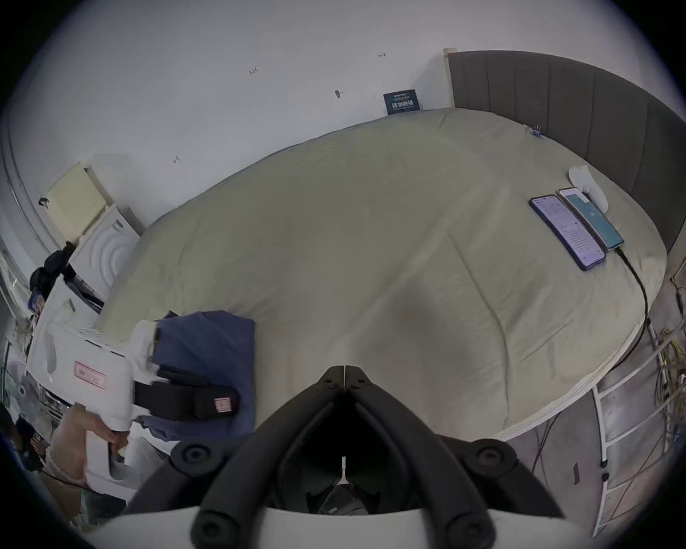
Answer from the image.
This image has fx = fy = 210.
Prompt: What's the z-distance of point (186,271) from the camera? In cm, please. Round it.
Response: The depth is 45 cm.

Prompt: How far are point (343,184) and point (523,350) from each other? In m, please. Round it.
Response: Approximately 0.46 m.

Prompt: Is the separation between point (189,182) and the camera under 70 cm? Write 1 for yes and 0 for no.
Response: 0

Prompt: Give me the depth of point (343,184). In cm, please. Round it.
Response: Roughly 46 cm.

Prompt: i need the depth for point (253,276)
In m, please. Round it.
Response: Point (253,276) sits about 0.35 m away.

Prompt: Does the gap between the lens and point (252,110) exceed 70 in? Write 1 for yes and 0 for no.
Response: 0

